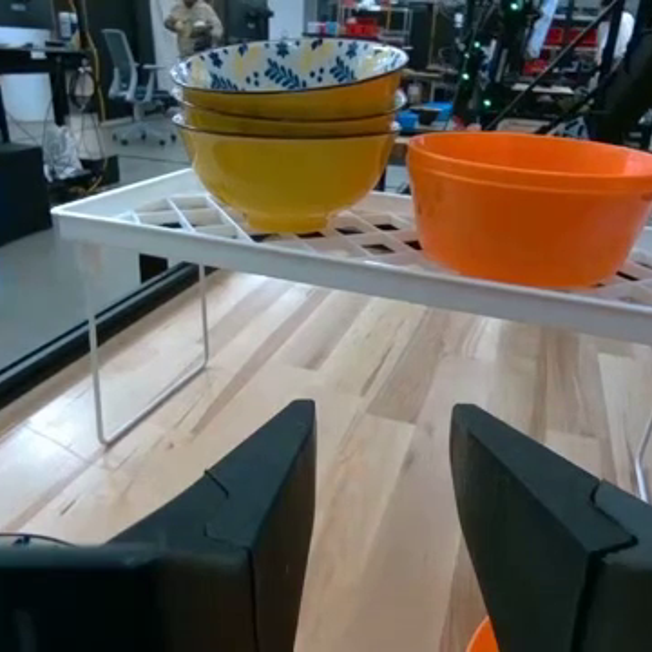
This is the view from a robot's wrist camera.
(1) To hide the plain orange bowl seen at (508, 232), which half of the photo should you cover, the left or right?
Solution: right
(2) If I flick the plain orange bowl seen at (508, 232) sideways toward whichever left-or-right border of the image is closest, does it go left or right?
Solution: right
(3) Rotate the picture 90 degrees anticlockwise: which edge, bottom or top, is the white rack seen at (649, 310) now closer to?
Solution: top
